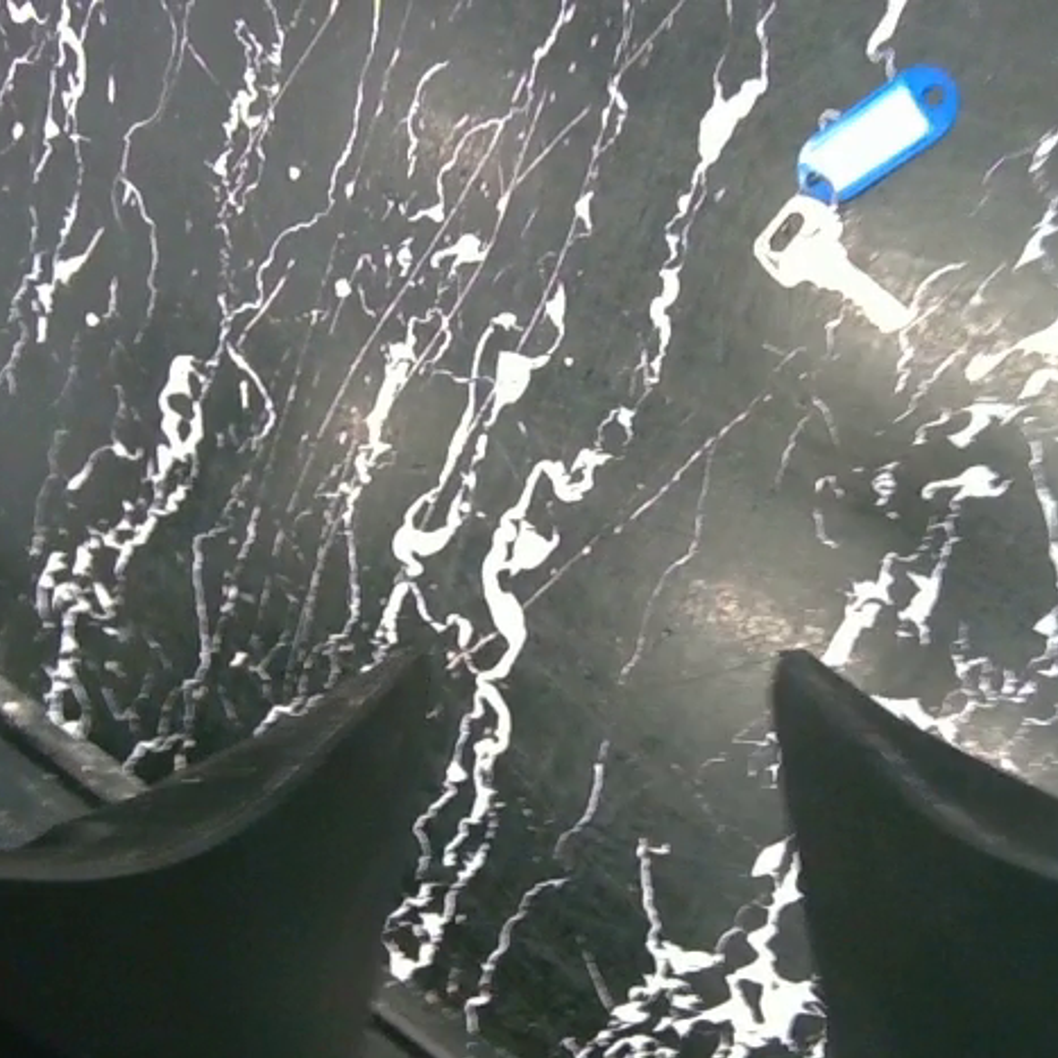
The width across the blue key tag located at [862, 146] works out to 22 mm.
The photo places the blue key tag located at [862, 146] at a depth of 261 mm.
